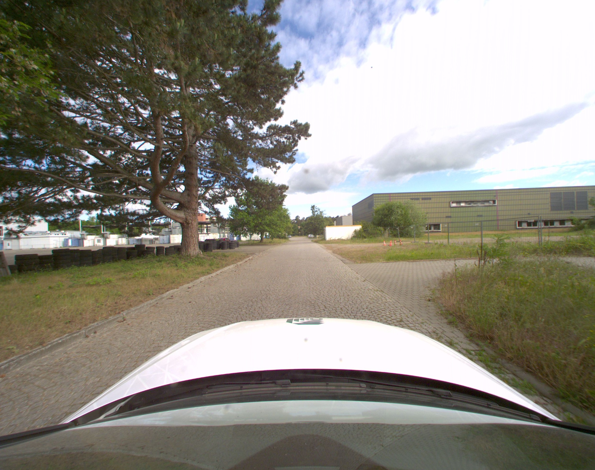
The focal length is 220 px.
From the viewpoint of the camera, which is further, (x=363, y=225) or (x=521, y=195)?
(x=521, y=195)

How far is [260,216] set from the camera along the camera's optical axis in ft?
129

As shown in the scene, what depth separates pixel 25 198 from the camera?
7.62 metres

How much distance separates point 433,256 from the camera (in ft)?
37.3

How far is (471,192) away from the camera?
5210cm

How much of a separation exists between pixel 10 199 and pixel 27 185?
0.67m

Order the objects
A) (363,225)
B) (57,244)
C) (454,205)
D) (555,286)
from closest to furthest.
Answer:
(555,286) < (363,225) < (454,205) < (57,244)

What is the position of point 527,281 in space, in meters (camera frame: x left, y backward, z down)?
(-4.69, -4.62, 0.97)

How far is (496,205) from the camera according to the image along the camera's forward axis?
51970 millimetres

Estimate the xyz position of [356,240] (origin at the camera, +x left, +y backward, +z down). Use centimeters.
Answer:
(-863, -3494, 112)

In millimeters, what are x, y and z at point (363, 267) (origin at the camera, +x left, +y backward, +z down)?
(-2745, -9891, 1460)

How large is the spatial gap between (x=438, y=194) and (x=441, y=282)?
5587 centimetres

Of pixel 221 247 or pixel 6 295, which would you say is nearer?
pixel 6 295

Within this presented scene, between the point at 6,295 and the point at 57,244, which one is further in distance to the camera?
the point at 57,244

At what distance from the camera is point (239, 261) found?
1332 cm

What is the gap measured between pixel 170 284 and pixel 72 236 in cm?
10547

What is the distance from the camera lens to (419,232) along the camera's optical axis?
35.3 m

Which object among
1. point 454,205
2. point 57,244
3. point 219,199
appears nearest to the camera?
point 219,199

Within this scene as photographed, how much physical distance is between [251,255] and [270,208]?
185 inches

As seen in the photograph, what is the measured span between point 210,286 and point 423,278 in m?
6.89

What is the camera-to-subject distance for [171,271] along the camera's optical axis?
876cm

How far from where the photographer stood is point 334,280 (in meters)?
7.25

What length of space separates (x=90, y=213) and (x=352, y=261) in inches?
607
